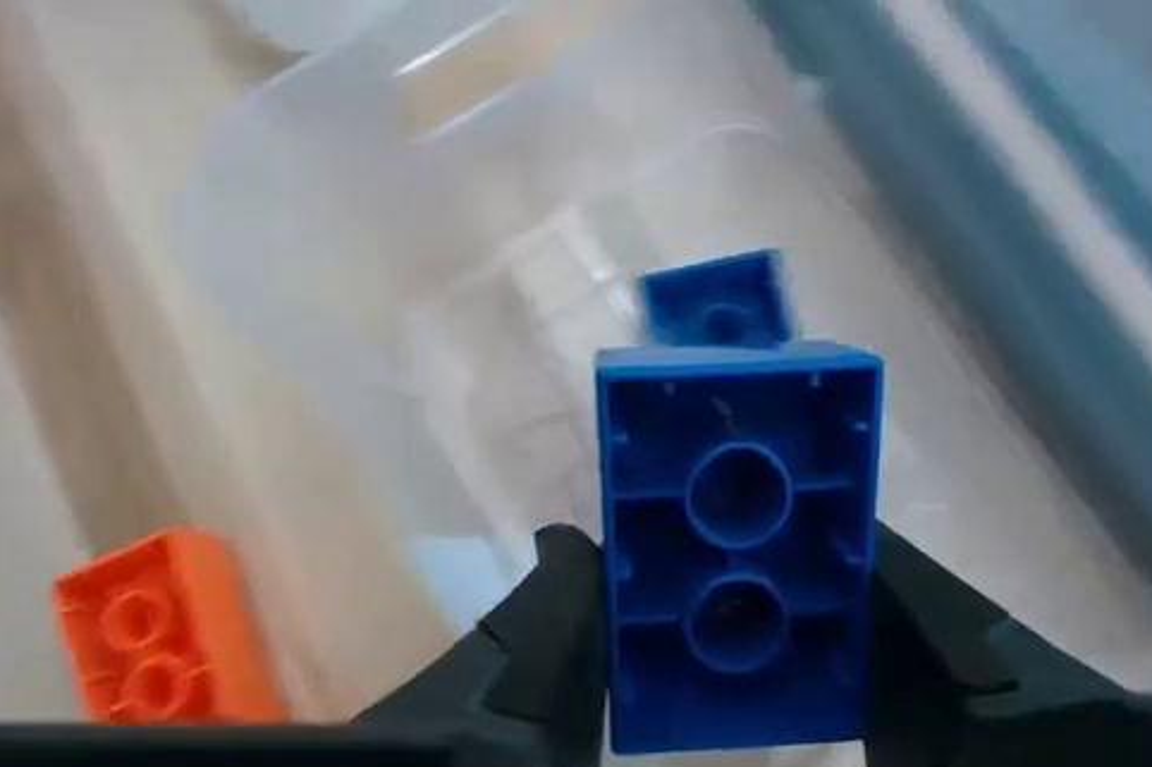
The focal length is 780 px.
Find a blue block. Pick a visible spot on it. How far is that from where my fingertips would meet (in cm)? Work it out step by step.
Where the fingertips would meet: at (697, 571), depth: about 10.9 cm
Blue block: at (737, 428), depth: about 8.6 cm
Ahead = object depth - fingertip depth = 8.6 - 10.9 = -2.3 cm
Right of the fingertips: about 0.2 cm
Down from the fingertips: about -2.0 cm
Straight-line distance = sqrt(ahead^2 + right^2 + down^2) = sqrt((-2.3)^2 + 0.2^2 + (-2.0)^2) = 3.1 cm
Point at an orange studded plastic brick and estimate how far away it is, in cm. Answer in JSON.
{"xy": [158, 629], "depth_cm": 17.1}
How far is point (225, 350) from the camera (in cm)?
20.6
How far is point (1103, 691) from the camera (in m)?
0.064
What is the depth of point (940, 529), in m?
0.182
